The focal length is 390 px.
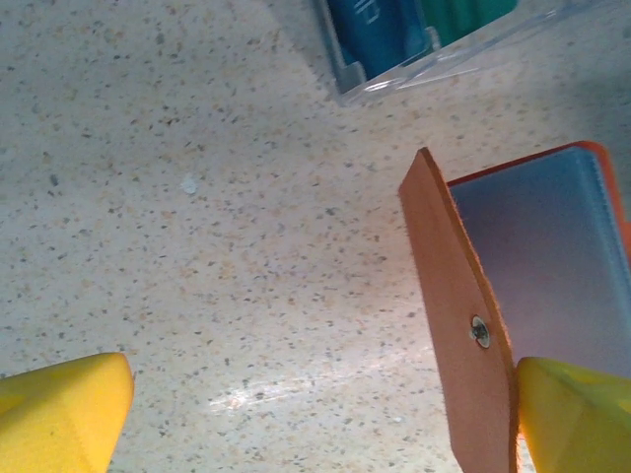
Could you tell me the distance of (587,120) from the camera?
0.22m

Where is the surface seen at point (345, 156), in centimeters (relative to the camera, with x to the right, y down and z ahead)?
(1.6, -4.2, 20.1)

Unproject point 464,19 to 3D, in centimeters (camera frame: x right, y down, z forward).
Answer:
(5.7, -8.3, 14.5)

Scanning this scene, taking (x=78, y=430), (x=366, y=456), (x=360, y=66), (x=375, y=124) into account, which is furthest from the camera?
(x=366, y=456)

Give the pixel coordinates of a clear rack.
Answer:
[413,68]

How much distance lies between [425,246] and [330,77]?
0.12 meters

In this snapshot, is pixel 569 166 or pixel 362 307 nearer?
pixel 569 166

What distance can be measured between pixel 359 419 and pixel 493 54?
0.21 m

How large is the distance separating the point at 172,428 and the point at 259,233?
11.6 cm

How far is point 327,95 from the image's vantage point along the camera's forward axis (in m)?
0.20

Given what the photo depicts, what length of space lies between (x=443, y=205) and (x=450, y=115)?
0.13m

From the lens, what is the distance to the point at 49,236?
18.7 cm

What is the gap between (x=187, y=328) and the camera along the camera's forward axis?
20.1 centimetres

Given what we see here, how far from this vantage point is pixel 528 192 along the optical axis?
0.13m

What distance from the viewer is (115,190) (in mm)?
189

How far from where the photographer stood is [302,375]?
212 millimetres

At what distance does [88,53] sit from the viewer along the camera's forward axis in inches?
7.10

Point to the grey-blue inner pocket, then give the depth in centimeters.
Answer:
[552,267], 12.6 centimeters
